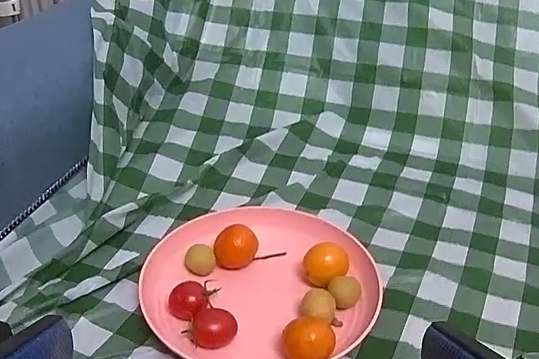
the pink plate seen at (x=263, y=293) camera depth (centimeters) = 45.7
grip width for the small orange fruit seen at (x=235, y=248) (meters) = 0.040
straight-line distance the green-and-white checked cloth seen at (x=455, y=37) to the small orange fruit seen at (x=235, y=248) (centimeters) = 41.2
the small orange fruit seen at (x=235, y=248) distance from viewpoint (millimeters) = 471
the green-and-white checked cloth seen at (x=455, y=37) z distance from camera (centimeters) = 64.1
